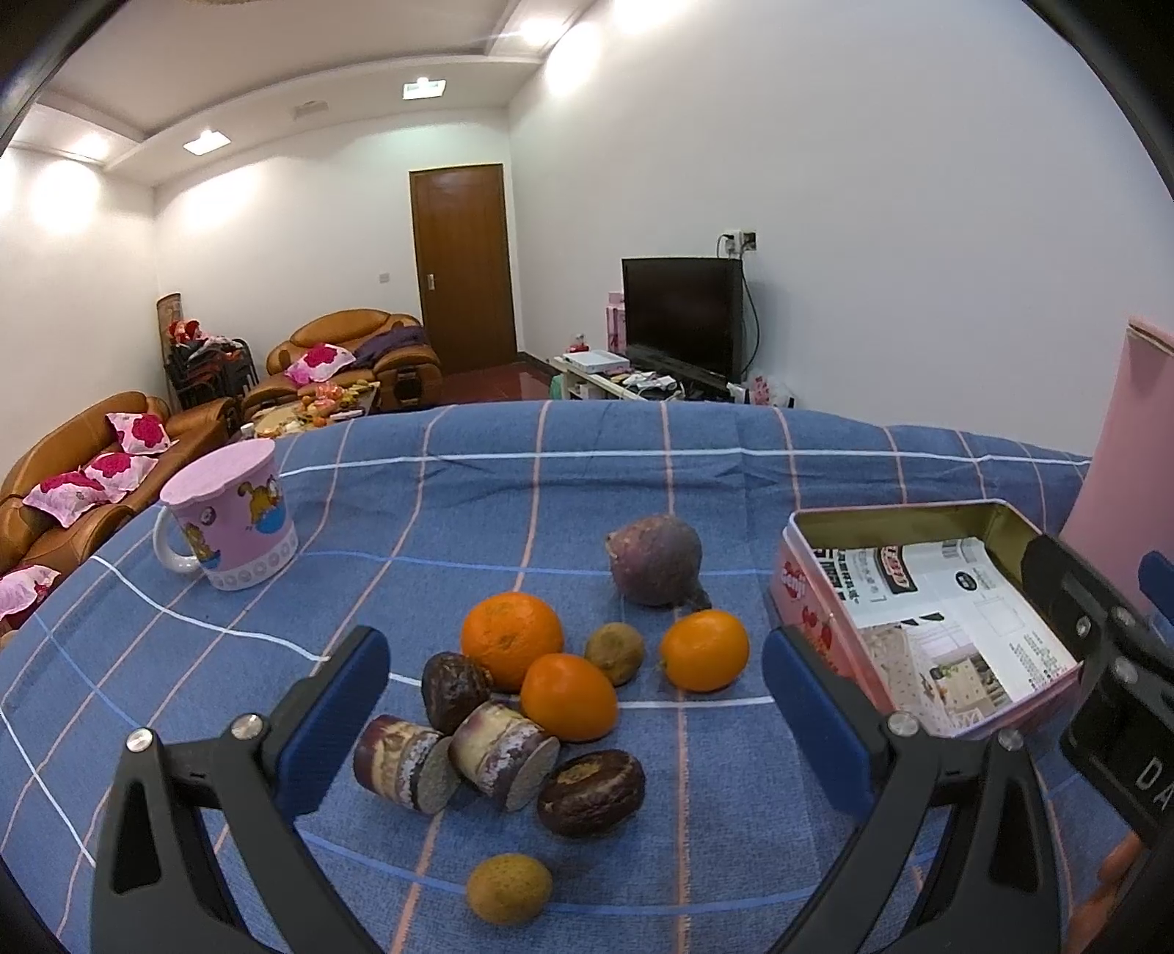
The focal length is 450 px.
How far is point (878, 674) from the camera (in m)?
0.12
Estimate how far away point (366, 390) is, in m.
2.09
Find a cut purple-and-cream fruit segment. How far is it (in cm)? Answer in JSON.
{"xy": [503, 753], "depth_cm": 13.1}
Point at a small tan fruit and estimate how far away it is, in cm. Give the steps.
Location: (613, 647)
Edges: (596, 630), (638, 670)
Size in pixels = √((638 - 596)² + (670 - 630)²) = 58 px
Physical size ≈ 2.6 cm
Distance from the camera = focal length · physical size / size in pixels = 450 · 2.6 / 58 = 20.2 cm
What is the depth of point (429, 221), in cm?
341.8
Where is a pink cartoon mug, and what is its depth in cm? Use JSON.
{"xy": [226, 501], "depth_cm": 22.9}
